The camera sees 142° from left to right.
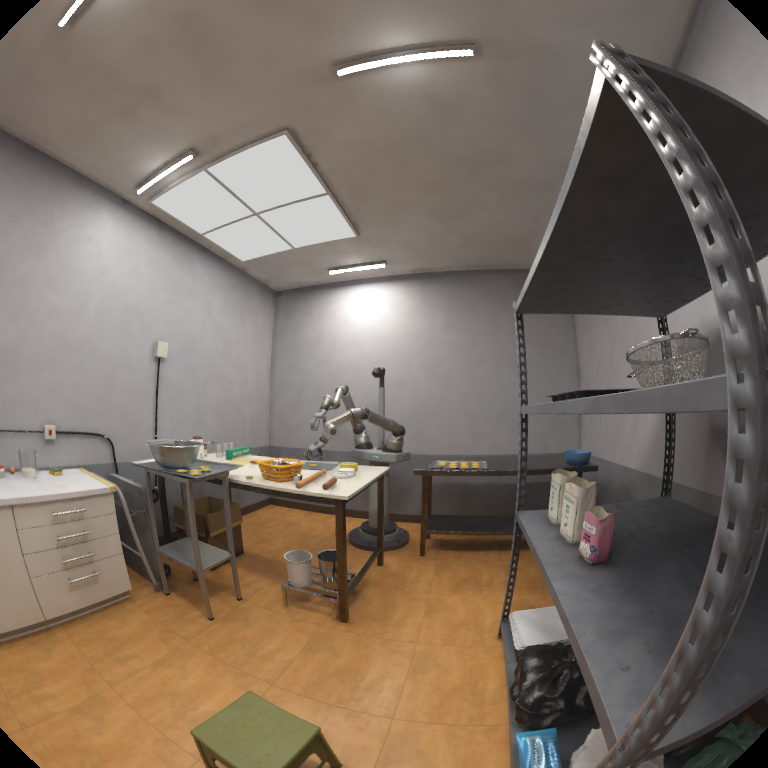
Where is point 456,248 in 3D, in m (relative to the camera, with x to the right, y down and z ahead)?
(0.660, -1.233, 2.593)

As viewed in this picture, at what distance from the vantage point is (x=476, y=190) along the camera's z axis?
1760 millimetres

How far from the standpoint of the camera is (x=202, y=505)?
2024 millimetres

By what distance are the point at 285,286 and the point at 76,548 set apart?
330.9 centimetres

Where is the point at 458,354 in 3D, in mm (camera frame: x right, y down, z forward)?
(730, -289, 2974)

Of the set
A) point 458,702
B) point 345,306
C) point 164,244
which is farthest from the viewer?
point 345,306

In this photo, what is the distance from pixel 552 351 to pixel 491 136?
2101 millimetres

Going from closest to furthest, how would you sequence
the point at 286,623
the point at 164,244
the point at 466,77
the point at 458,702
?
1. the point at 458,702
2. the point at 466,77
3. the point at 286,623
4. the point at 164,244

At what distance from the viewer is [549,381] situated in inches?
107.14

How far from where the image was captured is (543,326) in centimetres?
277.8

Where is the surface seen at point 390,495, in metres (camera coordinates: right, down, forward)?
(0.066, 1.130, 3.011)

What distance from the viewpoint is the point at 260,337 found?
10.845 ft

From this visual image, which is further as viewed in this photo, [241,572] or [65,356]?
[241,572]

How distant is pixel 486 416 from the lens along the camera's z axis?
2852mm

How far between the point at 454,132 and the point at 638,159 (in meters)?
1.362

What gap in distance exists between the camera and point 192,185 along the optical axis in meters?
1.486

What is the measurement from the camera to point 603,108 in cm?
23.9

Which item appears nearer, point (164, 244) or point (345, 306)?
point (164, 244)

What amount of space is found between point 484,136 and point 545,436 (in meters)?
2.549

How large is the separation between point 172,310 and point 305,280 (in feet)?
5.262

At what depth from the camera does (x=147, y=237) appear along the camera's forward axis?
67.56 inches

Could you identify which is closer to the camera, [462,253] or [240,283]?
[462,253]

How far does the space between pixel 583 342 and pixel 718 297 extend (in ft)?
9.418
